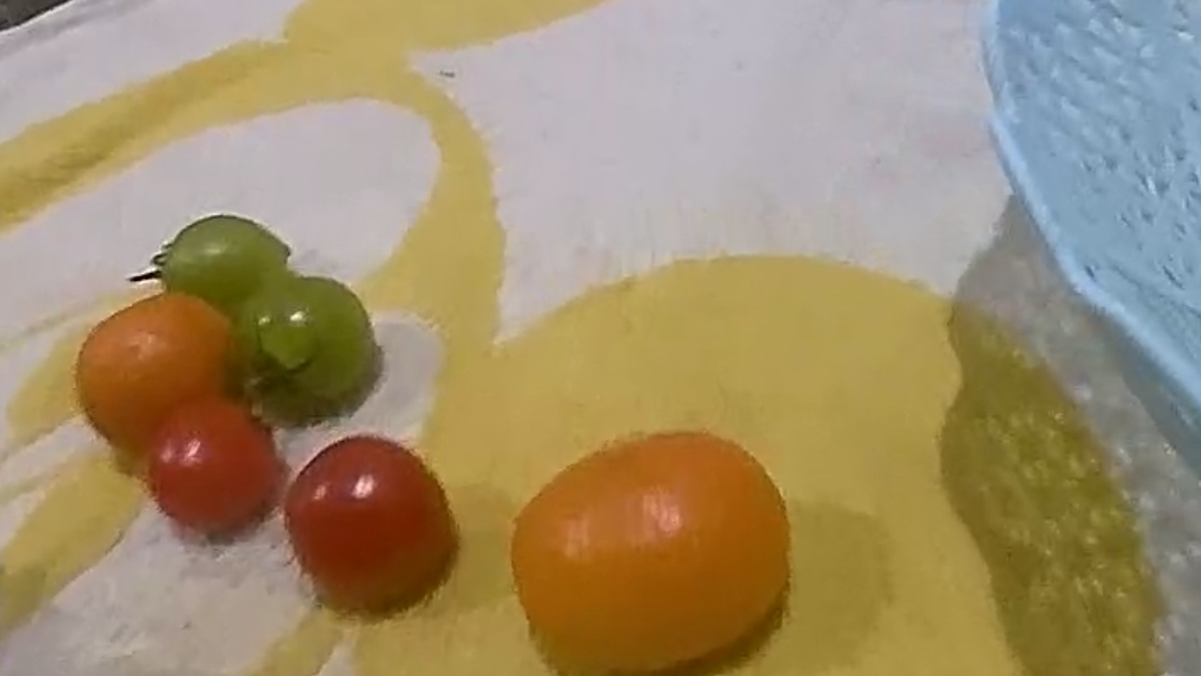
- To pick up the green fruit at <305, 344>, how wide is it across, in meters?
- 0.03 m.
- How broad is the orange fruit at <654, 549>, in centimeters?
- 4 cm.
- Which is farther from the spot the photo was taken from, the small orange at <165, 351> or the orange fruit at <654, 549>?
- The small orange.
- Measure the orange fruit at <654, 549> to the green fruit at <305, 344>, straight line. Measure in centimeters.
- 10 cm.
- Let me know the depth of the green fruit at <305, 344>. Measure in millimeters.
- 207 mm.
